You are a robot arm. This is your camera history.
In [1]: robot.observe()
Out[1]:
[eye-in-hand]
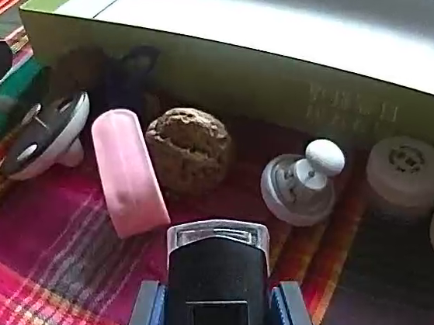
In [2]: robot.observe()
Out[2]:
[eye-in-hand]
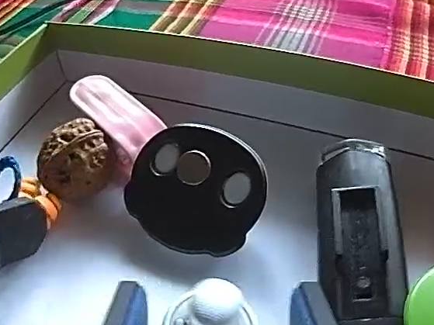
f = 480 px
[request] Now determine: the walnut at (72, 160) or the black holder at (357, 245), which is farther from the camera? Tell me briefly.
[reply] Probably the walnut.
